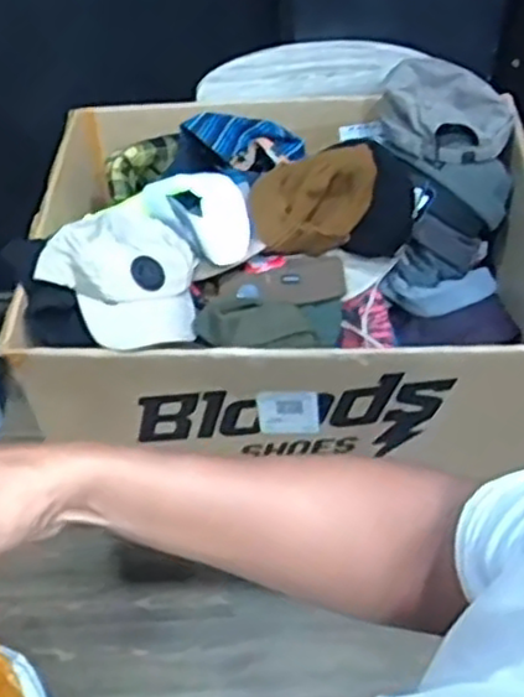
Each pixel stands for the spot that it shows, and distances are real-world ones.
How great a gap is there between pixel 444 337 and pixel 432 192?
202 millimetres

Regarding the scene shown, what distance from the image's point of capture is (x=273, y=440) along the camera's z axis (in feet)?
3.775

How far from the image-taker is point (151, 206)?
116.6cm

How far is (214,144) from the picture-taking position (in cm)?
126.0

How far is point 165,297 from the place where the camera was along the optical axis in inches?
41.12

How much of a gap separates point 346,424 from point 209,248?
290mm

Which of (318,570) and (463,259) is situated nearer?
(318,570)

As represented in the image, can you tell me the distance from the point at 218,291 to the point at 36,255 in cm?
24.7

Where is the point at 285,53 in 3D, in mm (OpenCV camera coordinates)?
(37, -457, 1261)

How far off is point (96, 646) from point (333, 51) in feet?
3.680

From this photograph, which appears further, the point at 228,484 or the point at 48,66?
the point at 48,66

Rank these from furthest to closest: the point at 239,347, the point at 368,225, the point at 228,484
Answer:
the point at 368,225
the point at 239,347
the point at 228,484

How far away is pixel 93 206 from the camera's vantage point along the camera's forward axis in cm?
133.4

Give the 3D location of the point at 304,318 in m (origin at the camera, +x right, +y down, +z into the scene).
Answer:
(0.054, -0.040, 1.097)

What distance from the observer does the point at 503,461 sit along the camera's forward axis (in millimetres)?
1129

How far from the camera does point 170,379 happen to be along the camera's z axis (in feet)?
3.469

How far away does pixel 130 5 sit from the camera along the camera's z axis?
5.067 ft

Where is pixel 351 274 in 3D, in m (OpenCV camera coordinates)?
(0.124, -0.105, 1.174)

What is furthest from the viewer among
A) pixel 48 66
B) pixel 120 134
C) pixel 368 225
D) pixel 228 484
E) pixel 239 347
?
pixel 48 66

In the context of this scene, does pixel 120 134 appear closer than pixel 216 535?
No

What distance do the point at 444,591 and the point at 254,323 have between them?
1.983ft

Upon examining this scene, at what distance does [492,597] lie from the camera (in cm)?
41.5

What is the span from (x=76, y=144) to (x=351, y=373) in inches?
23.11
